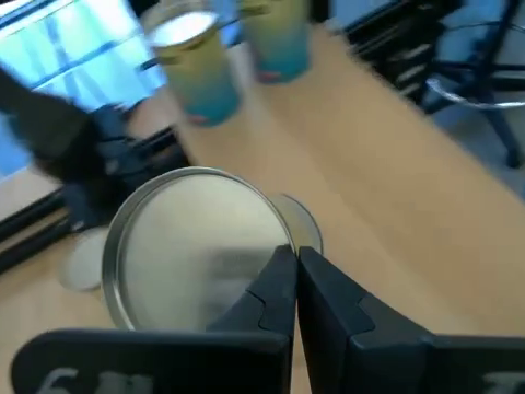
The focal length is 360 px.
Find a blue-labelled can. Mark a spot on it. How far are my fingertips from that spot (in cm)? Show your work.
Where the fingertips would meet: pixel (294, 262), depth ~ 11.0 cm
Blue-labelled can: pixel (273, 18), depth ~ 30.8 cm
Forward = object depth - fingertip depth = 30.8 - 11.0 = 19.8 cm
Right of the fingertips ~ 0.1 cm
Down from the fingertips ~ -17.9 cm
Total distance = sqrt(forward**2 + right**2 + down**2) = sqrt(19.8**2 + 0.1**2 + (-17.9)**2) = 26.7 cm
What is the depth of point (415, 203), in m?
0.279
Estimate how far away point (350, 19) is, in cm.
60.2
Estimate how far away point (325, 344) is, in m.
0.072
